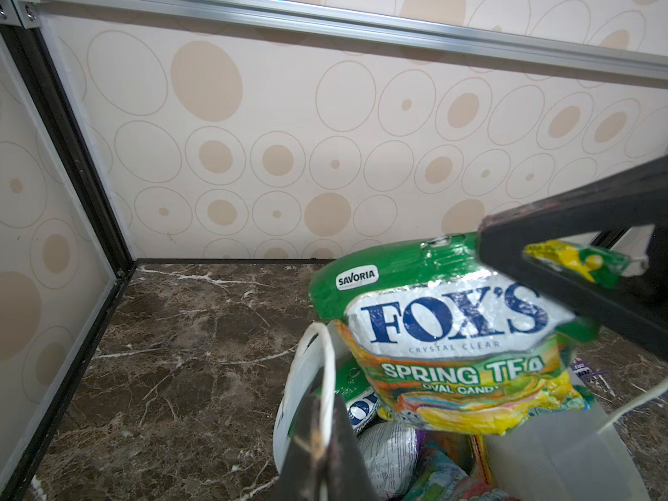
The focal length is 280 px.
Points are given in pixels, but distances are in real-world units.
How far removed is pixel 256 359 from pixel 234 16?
0.463 metres

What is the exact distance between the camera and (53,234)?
1.363 ft

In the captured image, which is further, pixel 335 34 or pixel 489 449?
pixel 335 34

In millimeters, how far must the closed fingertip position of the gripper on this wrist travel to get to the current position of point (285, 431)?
95

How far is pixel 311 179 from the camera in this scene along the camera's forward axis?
1.844 ft

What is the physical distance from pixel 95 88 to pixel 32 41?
7.3 cm

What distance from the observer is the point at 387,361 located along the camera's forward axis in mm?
140

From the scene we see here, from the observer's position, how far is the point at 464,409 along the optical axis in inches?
5.78

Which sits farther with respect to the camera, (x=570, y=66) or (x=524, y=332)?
(x=570, y=66)

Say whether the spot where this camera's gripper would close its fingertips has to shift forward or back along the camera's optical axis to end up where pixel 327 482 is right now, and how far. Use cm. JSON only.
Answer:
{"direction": "back", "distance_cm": 2.9}

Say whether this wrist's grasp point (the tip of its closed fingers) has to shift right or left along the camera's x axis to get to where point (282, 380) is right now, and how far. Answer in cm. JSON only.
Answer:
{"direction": "left", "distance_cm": 7.8}

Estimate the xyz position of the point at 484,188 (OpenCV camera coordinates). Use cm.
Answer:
(33.8, -13.1, 64.9)

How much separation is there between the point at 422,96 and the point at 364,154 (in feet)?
0.443

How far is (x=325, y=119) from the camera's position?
495 mm

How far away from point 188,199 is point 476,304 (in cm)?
55.5

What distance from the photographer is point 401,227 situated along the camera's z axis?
0.679 m

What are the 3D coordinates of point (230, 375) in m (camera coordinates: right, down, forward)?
(-0.163, 0.182, 0.430)

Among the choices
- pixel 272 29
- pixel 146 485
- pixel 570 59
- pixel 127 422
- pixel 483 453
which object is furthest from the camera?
pixel 570 59

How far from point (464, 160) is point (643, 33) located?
0.312 metres

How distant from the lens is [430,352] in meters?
0.133

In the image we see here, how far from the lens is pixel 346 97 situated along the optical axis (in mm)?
479

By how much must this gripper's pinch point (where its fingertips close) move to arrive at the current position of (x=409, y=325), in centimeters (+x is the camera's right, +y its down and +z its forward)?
(4.0, -1.9, 3.8)

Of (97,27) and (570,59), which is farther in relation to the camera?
(570,59)

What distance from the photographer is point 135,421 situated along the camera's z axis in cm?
36.5

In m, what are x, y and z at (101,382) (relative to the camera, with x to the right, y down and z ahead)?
(-0.339, 0.179, 0.391)

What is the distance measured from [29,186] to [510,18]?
0.747 metres

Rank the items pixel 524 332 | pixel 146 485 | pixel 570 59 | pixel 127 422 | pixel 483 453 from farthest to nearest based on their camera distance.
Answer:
pixel 570 59 > pixel 127 422 > pixel 146 485 > pixel 483 453 > pixel 524 332
